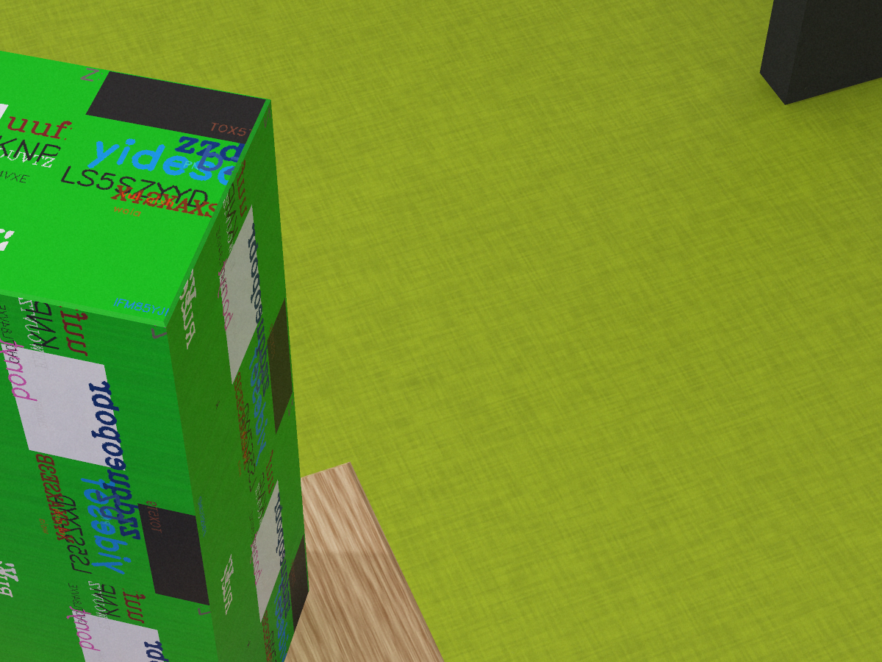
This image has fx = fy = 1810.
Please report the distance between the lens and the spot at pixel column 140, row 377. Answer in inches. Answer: 15.2
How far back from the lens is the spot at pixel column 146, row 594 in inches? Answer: 17.9
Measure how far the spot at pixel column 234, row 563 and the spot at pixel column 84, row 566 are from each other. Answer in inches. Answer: 1.6
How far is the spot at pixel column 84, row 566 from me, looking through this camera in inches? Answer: 17.8
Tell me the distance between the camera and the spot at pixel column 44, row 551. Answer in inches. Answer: 17.8
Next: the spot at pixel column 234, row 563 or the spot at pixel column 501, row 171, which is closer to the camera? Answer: spot at pixel column 234, row 563
